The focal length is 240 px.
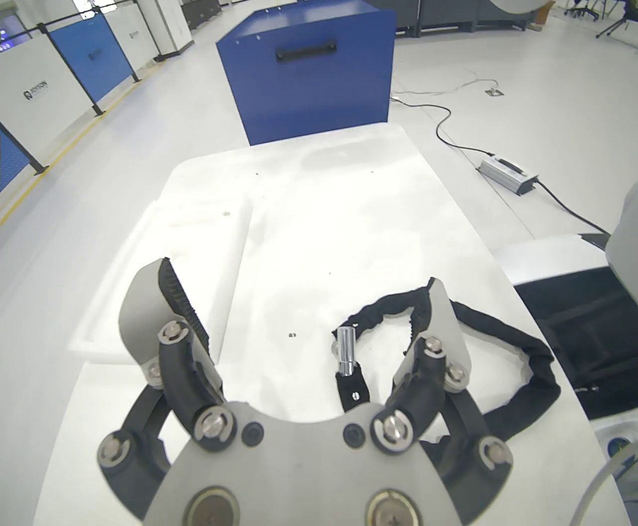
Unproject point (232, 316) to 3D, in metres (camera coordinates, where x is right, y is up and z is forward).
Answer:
(-0.104, -0.068, 0.337)

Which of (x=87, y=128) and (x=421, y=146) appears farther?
(x=87, y=128)

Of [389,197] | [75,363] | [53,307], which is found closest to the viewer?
[389,197]

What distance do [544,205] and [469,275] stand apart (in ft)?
4.300

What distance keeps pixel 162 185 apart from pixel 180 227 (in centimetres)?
168.6

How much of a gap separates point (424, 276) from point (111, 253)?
1.727m

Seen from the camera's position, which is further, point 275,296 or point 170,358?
point 275,296

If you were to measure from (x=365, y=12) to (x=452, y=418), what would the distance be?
724mm

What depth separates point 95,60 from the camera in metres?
3.185

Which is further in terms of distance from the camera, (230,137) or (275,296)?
(230,137)

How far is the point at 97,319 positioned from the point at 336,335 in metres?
0.330

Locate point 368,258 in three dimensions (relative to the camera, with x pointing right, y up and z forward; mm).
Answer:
(94, 14, 360)

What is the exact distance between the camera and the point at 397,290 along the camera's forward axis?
1.052ft

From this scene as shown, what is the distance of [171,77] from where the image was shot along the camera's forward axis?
3.704 m

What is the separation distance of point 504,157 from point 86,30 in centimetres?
546.9

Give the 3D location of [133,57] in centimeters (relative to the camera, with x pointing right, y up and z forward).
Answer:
(-314.9, 385.5, 399.4)

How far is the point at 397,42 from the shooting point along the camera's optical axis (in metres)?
3.156

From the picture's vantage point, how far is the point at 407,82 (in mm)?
2239

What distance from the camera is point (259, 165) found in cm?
56.7

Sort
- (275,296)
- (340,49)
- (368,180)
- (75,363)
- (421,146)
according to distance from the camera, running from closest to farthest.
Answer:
(275,296) → (368,180) → (340,49) → (75,363) → (421,146)

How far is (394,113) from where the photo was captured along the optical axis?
1.908 metres

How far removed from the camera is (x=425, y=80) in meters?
2.217

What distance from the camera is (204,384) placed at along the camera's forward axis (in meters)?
0.074
